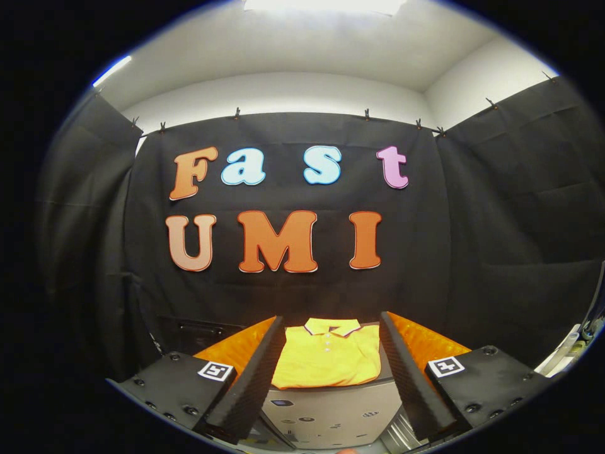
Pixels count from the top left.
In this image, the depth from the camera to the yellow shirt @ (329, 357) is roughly 38.9 cm.
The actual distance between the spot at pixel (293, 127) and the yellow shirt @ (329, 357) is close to 130.9 cm.
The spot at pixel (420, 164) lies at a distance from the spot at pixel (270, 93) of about 190.6 cm.
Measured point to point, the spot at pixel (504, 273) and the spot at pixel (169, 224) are 183.8 cm apart.
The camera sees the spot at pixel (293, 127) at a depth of 115.4 cm.
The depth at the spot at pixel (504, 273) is 65.7 cm.
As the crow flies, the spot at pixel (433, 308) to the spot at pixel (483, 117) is 149.6 cm.
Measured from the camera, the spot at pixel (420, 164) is 114.3 cm away.
